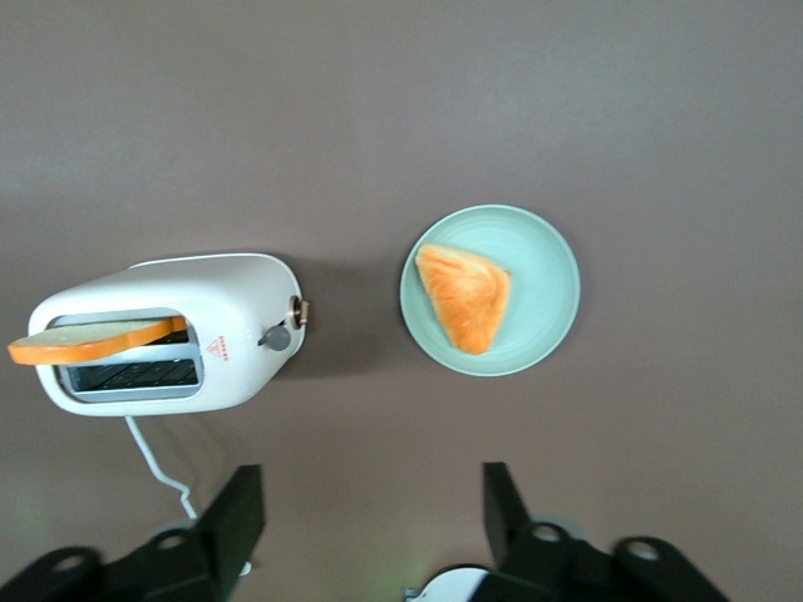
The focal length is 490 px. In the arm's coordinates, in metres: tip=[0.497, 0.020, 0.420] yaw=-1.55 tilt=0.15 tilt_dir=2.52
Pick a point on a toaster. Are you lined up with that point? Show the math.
Toaster: pixel (235, 307)
Where the gripper would land: (431, 264)
Error right in the image ≈ -0.170 m
Error up in the image ≈ -0.018 m
Image right, in the arm's axes = (cos(yaw), sin(yaw)) = (cos(-1.55), sin(-1.55)) = (0.021, -1.000)
Image up, in the arm's axes = (-sin(yaw), cos(yaw)) = (1.000, 0.021)
Move = error right × image right + error up × image up = -0.170 × (0.021, -1.000) + (-0.018) × (1.000, 0.021) = (-0.022, 0.170) m
Goal = tip + move = (0.497, 0.020) + (-0.022, 0.170) = (0.475, 0.190) m
Distance to move = √((-0.022)² + 0.170²) = 0.171 m
Lined up (within 0.02 m)? 0.171 ≥ 0.02, so no
